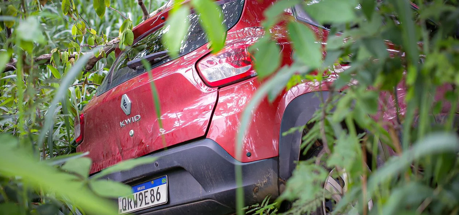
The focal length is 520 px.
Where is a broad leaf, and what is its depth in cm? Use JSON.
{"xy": [109, 188], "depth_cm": 145.7}
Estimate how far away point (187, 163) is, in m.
2.442
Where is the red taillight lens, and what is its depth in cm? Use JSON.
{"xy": [228, 64], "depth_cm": 243.8}
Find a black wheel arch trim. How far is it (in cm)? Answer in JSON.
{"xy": [293, 139], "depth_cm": 238.3}
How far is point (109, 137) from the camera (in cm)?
290.6
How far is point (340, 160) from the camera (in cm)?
145.6
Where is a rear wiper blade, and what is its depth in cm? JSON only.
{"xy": [148, 58], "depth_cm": 270.1}
